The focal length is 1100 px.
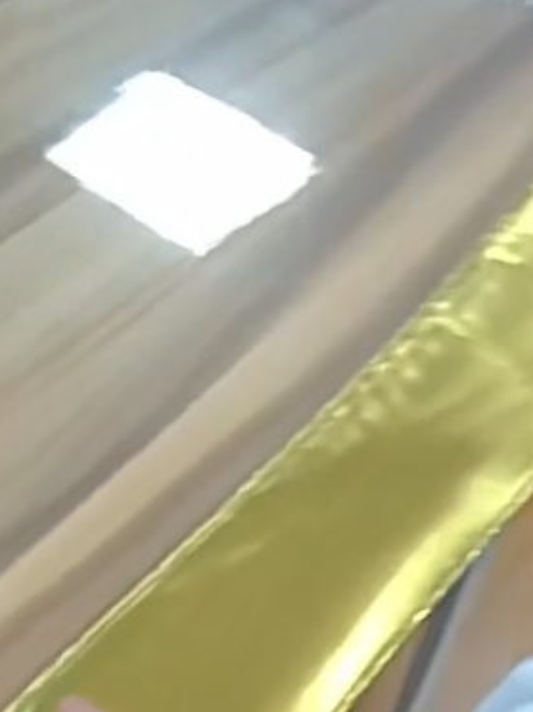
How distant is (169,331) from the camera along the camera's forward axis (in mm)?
359

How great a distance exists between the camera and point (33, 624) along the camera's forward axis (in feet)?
0.922

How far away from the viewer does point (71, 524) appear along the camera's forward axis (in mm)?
305

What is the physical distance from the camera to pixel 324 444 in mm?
330

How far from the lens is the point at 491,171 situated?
1.430ft

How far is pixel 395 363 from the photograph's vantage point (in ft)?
1.146

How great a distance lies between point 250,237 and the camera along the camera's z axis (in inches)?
14.94

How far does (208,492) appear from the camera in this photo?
0.321 m
